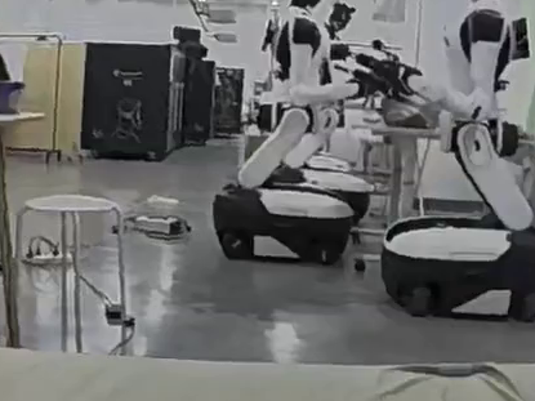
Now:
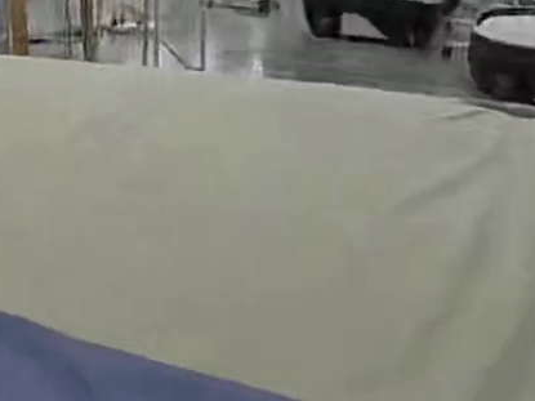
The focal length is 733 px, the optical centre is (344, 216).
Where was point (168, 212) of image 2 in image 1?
out of view
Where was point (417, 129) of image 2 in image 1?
out of view
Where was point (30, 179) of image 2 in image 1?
out of view
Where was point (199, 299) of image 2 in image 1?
out of view
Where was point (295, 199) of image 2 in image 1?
out of view
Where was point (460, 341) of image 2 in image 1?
out of view
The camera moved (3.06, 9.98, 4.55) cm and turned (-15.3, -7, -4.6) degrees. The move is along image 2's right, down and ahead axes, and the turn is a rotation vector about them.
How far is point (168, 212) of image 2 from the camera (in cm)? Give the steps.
In image 1: out of view, so can't triangulate
Depth by eye ≈ 53.7 cm
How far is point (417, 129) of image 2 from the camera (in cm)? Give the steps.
In image 1: out of view, so can't triangulate
Depth by eye ≈ 79.3 cm
